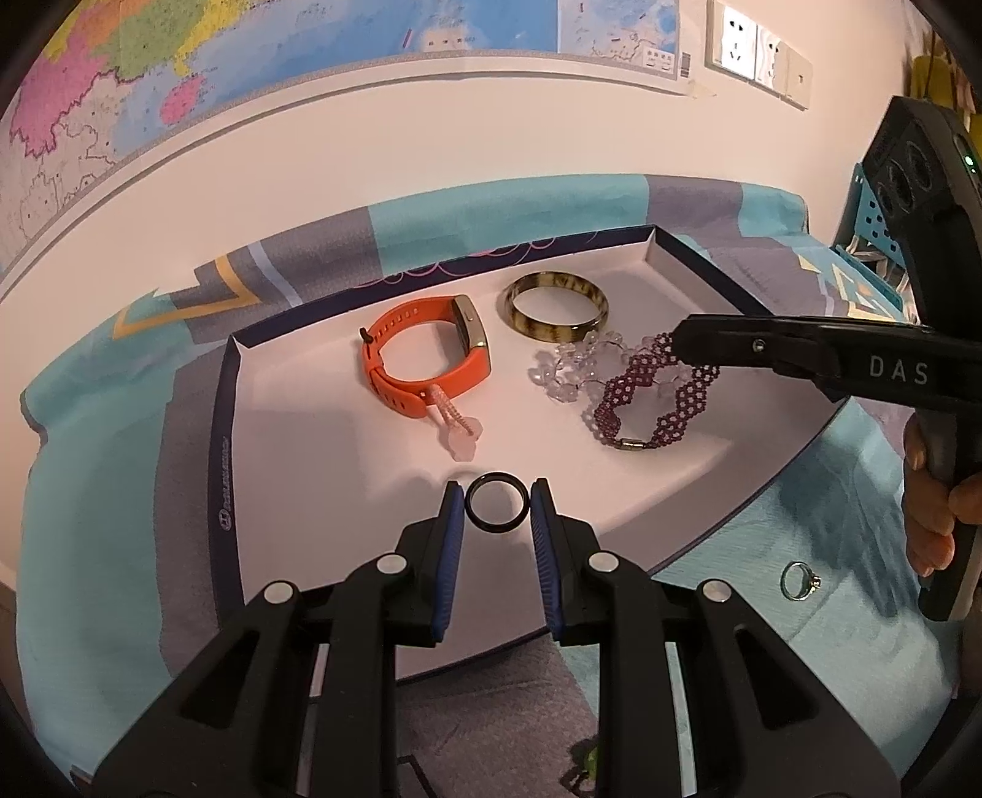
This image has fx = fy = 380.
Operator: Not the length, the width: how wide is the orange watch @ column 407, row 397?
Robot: Probably around 6.0 cm.
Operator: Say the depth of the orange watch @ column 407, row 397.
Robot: Its depth is about 15.7 cm.
